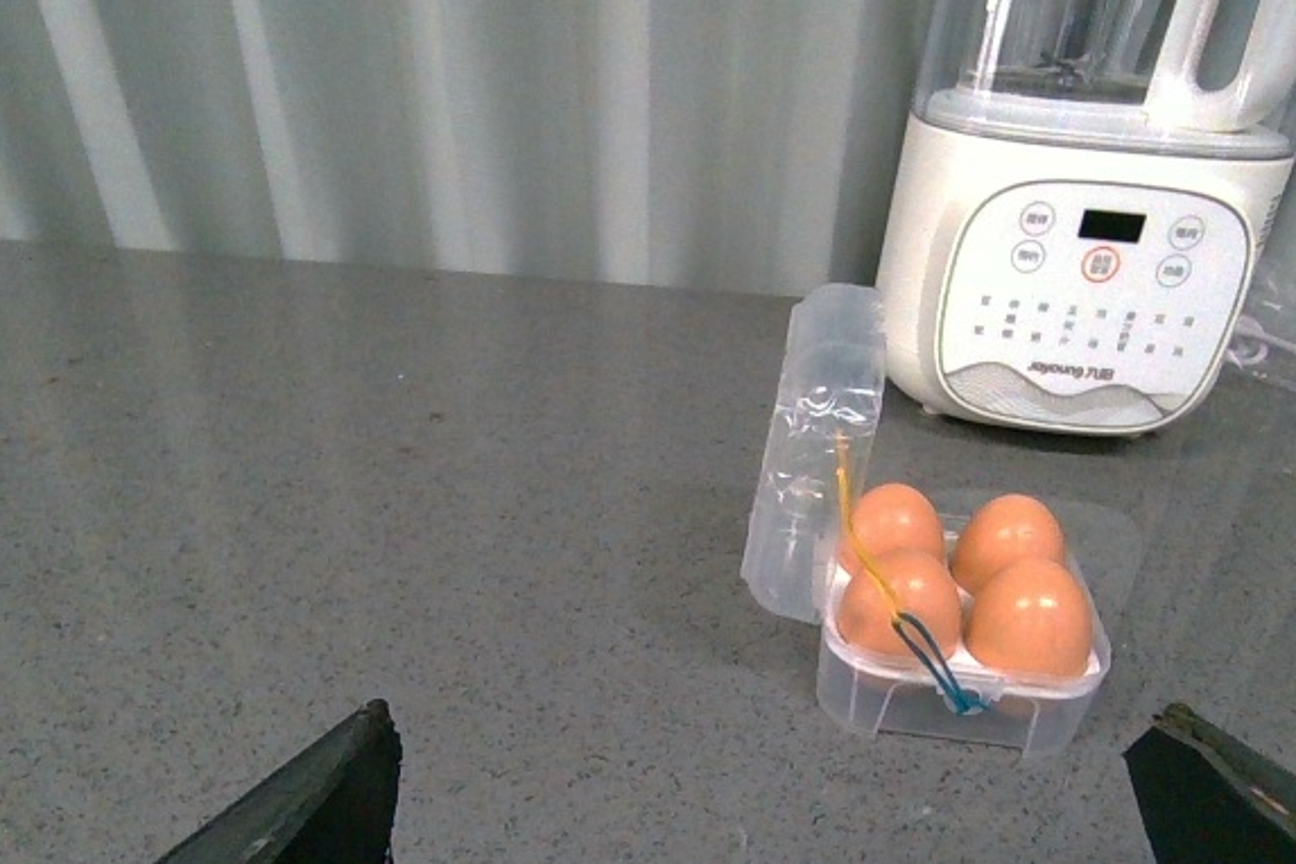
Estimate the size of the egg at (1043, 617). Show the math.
Real size ≈ 4.1 cm
Edge pixels: (969, 617), (1091, 617)
Size in pixels = 1091 - 969 = 122 px
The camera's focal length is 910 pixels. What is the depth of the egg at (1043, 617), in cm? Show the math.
Distance = focal length × real size / size in pixels = 910 × 4.1 / 122 = 30.6 cm
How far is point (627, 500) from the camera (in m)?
0.465
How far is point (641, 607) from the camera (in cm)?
38.9
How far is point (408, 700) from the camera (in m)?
0.334
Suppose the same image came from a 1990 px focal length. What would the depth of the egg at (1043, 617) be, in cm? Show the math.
Distance = focal length × real size / size in pixels = 1990 × 4.1 / 122 = 66.9 cm
